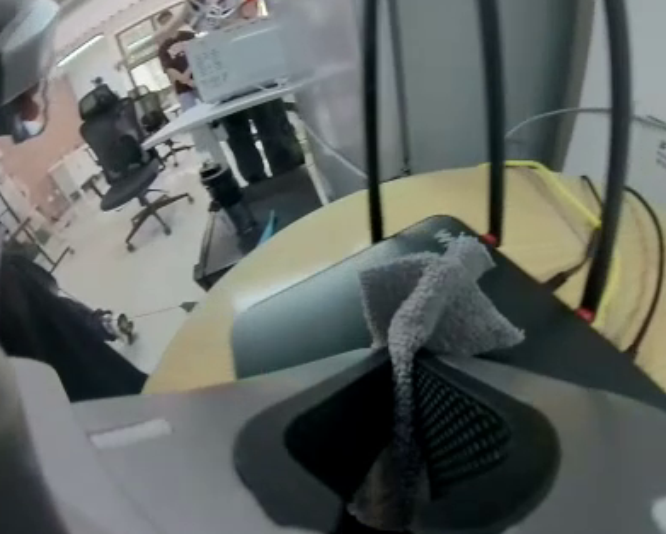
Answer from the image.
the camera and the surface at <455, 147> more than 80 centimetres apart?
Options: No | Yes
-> No
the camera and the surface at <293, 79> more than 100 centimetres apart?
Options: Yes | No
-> No
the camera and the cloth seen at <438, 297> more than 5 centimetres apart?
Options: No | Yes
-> Yes
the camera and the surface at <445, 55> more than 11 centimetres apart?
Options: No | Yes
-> Yes
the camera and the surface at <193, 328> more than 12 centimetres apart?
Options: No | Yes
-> Yes
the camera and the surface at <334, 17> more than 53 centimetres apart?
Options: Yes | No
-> No
